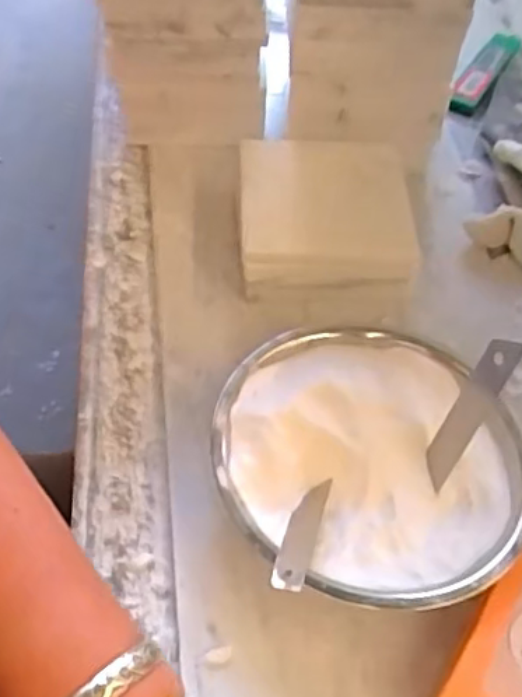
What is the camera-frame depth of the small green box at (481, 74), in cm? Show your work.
Edge pixels: (505, 32), (458, 115)
Physical span across the line of sight ≈ 7.2 cm
Apparent span = √((505 − 458)² + (115 − 32)²) = 95 px
Focal length ≈ 790 px
Distance = focal length × physical span ÷ apparent span = 790 × 7.2 ÷ 95 = 59.9 cm
